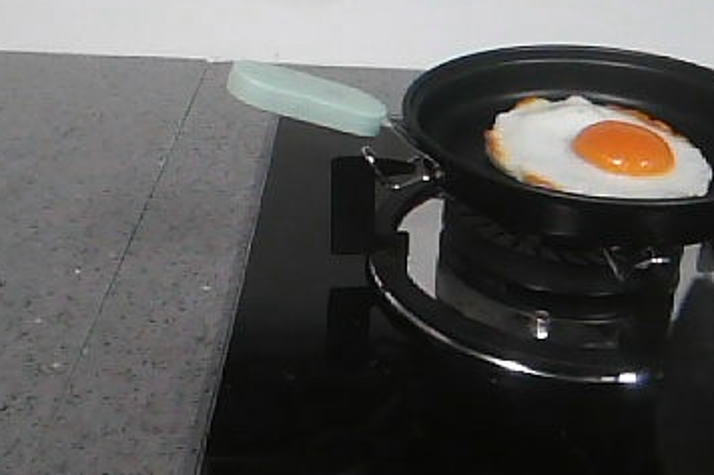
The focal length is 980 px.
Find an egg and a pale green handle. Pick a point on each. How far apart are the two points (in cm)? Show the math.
Egg: pixel (572, 145), depth: about 42.8 cm
Pale green handle: pixel (273, 89), depth: about 37.0 cm
Gap across the image: about 12.7 cm
Depth gap = 42.8 - 37.0 = 5.8 cm
Total distance = sqrt(gap across the image^2 + depth gap^2) = sqrt(12.7^2 + 5.8^2) = 14.0 cm
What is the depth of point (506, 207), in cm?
37.6
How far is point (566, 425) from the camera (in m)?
0.373
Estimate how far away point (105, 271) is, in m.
0.469
